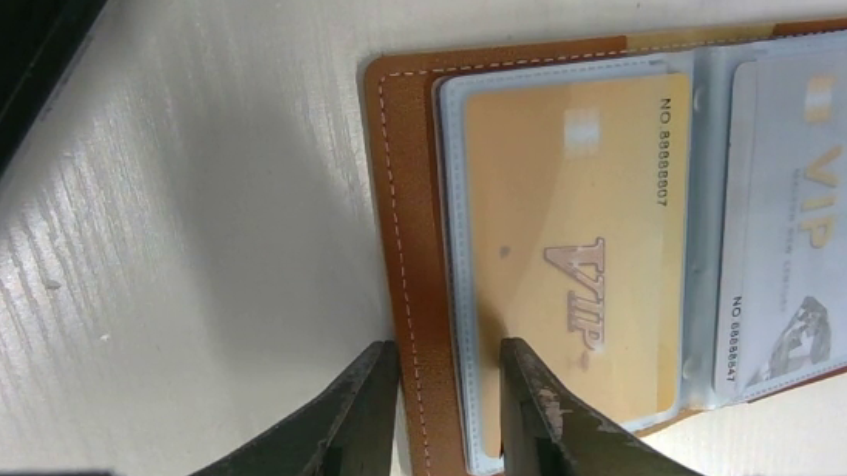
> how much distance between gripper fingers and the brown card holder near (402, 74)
6.0 cm
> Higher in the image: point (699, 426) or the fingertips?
the fingertips
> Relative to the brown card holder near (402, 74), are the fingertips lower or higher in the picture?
lower
